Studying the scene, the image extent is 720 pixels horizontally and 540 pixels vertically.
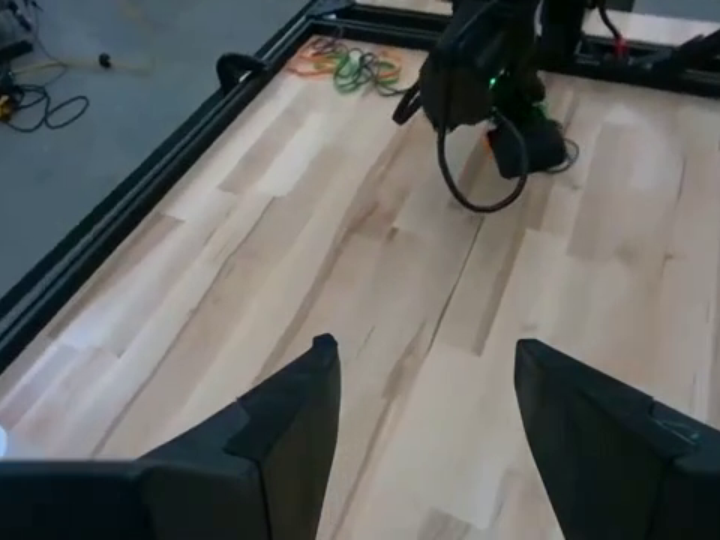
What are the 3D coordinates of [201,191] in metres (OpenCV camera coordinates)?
(-0.185, -0.092, 0.580)

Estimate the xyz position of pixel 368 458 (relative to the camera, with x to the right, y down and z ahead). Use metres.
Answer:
(0.007, 0.147, 0.377)

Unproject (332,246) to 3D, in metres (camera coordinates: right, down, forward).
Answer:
(-0.028, -0.024, 0.507)

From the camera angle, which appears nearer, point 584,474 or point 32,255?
point 584,474

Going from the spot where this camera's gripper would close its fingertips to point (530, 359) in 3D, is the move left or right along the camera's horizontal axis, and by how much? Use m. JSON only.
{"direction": "right", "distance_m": 0.018}

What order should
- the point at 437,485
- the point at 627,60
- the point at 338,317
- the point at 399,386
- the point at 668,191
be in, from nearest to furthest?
the point at 437,485, the point at 399,386, the point at 338,317, the point at 668,191, the point at 627,60

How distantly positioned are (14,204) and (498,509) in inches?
84.56

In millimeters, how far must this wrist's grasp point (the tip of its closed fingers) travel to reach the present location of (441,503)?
290

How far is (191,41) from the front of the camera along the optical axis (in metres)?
2.45

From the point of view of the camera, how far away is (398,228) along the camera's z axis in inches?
20.12

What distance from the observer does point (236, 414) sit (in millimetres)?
71

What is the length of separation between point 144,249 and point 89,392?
162 mm

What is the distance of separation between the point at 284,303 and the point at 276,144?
0.781 feet

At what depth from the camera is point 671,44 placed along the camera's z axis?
616 mm

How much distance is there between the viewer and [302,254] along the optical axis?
506mm

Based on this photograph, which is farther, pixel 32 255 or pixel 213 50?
pixel 213 50

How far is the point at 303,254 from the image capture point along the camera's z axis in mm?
506

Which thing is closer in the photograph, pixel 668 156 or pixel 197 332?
pixel 197 332

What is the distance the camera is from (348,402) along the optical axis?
40.6 centimetres

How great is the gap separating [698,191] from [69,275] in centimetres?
66.0

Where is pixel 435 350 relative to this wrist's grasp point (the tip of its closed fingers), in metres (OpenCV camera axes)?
(0.051, 0.050, 0.315)

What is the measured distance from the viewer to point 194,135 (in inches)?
24.62

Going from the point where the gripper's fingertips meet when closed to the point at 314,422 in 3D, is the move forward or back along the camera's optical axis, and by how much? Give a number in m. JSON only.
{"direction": "back", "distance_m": 0.028}

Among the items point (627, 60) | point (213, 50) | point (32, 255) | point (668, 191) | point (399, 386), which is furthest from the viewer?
point (213, 50)

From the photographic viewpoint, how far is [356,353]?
0.43 m

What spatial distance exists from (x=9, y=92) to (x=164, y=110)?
83.1cm

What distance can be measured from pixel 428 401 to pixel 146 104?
220.7cm
